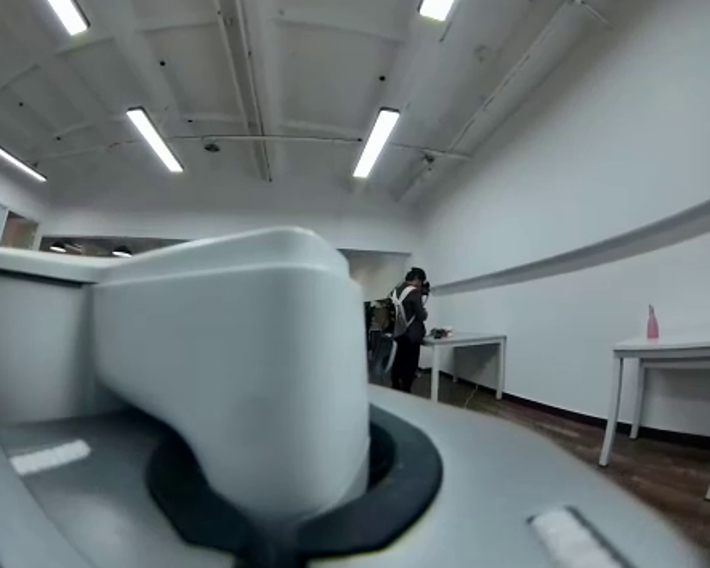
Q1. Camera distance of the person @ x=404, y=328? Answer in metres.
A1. 2.422 metres

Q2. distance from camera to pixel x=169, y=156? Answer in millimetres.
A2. 2018 millimetres

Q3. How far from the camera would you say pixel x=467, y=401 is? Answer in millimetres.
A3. 2488 millimetres

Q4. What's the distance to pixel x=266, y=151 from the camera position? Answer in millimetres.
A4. 2946 millimetres

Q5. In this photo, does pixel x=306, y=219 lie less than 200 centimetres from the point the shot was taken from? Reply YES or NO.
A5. NO

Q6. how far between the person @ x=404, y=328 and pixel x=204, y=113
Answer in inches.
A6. 139.9 inches

